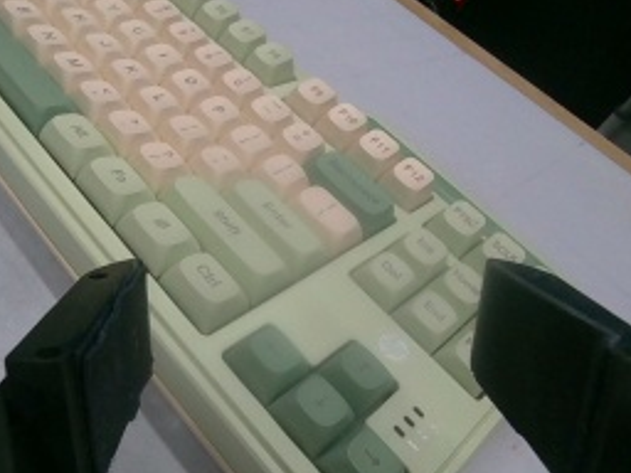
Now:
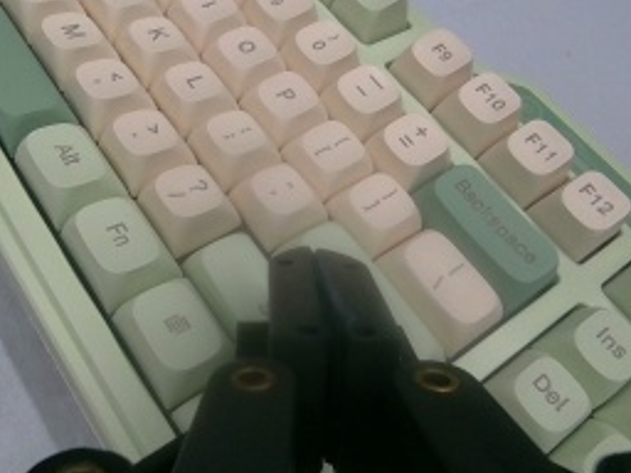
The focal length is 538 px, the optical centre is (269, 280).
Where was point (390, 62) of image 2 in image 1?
[284, 98]
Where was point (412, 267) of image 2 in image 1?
[305, 204]
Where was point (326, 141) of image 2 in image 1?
[246, 135]
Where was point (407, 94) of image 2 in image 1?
[295, 115]
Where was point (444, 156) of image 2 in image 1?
[321, 146]
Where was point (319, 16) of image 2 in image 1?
[236, 66]
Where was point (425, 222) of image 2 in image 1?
[311, 181]
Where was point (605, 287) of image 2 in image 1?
[424, 225]
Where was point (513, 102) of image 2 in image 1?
[361, 119]
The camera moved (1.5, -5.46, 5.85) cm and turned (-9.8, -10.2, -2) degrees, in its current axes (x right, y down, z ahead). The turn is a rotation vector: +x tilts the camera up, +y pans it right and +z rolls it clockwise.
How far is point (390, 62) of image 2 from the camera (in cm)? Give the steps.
Match in image 1: (284, 98)
Lens distortion: small
Without the rotation = (284, 98) rotated by (9.8, 10.2, 2) degrees = (395, -16)
Disparity in y = -16 − 62 = -78 px
Pixels from centre = -16 − 280 = -296 px
Depth = (focal length × move down − pixels from centre × move ahead) / disparity = (538 × (-5.46) − (-296) × 5.85) / (-78) = (-2937.48 − (-1731.6)) / (-78) = -1205.88 / (-78) = 15.5 cm
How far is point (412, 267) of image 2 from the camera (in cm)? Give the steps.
Match in image 1: (305, 204)
Lens distortion: small
Without the rotation = (305, 204) rotated by (9.8, 10.2, 2) degrees = (412, 106)
Disparity in y = 106 − 267 = -161 px
Pixels from centre = 106 − 280 = -174 px
Depth = (focal length × move down − pixels from centre × move ahead) / disparity = (538 × (-5.46) − (-174) × 5.85) / (-161) = (-2937.48 − (-1017.9)) / (-161) = -1919.58 / (-161) = 11.9 cm
